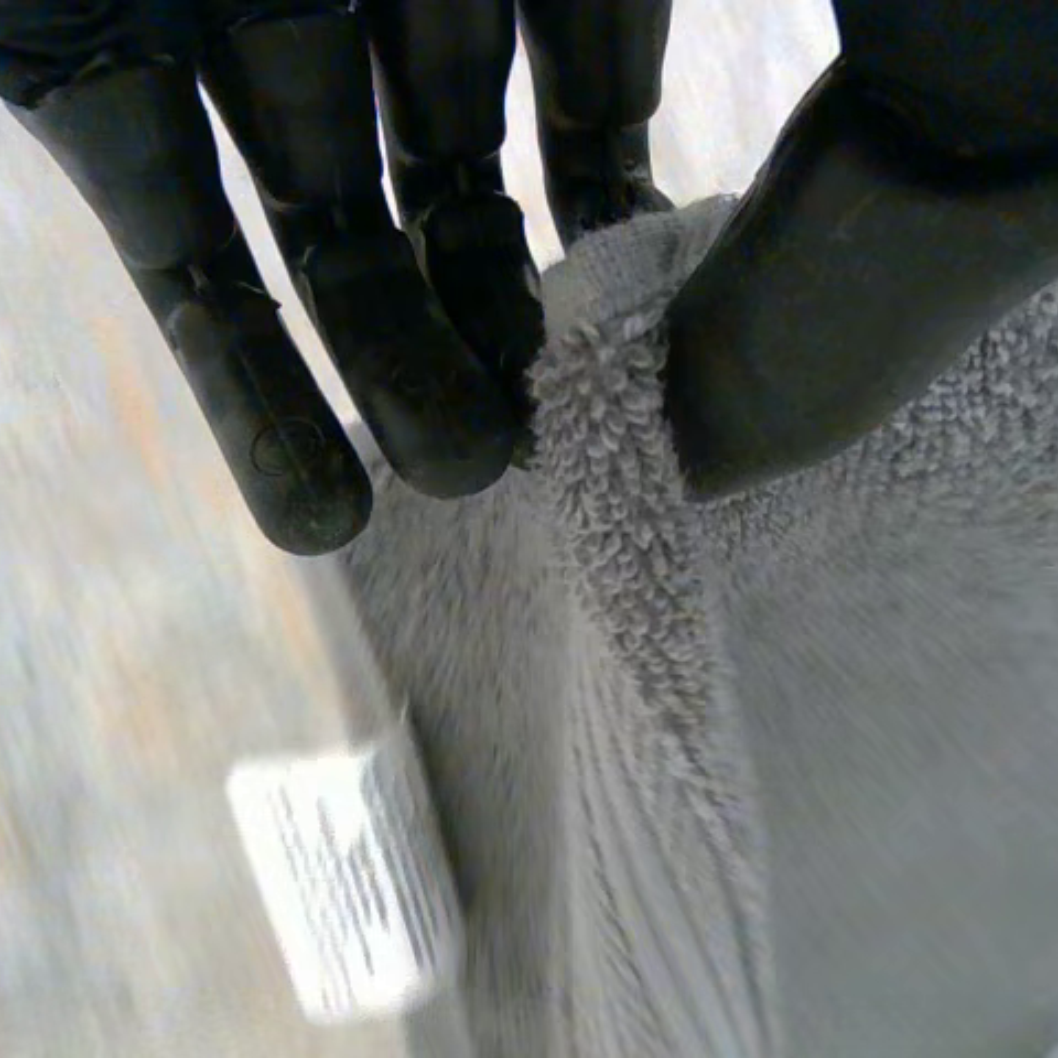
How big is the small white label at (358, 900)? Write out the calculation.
Physical size: about 14.7 cm
Opposite edges: (316, 753), (390, 1012)
Size in the image = sqrt((390 - 316)^2 + (1012 - 753)^2) = 269 px
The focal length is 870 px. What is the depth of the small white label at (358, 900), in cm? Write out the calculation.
Depth = focal length * physical size / size in the image = 870 * 14.7 / 269 = 47.5 cm
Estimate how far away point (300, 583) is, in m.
0.519
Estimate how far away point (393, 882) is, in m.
0.490
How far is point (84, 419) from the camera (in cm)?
51.9
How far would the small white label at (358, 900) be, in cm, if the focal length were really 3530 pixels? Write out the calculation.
Depth = focal length * physical size / size in the image = 3530 * 14.7 / 269 = 192.9 cm
